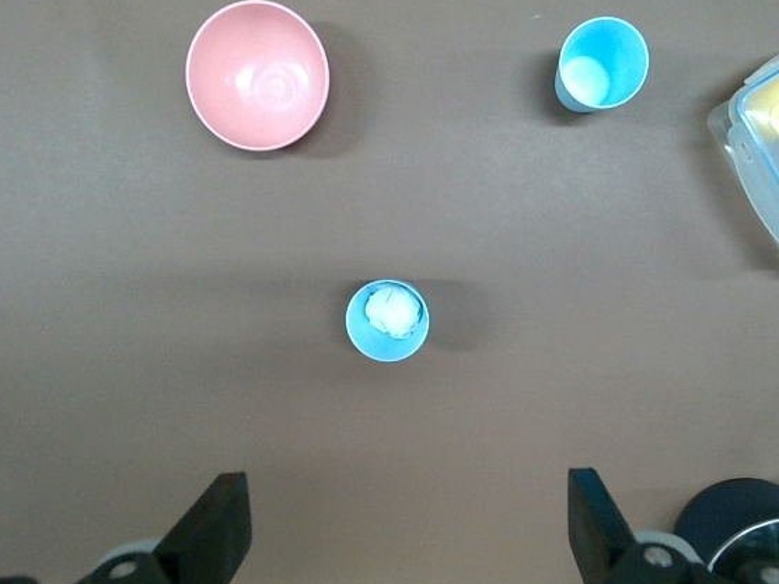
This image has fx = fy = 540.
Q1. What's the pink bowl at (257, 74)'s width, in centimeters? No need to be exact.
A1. 13

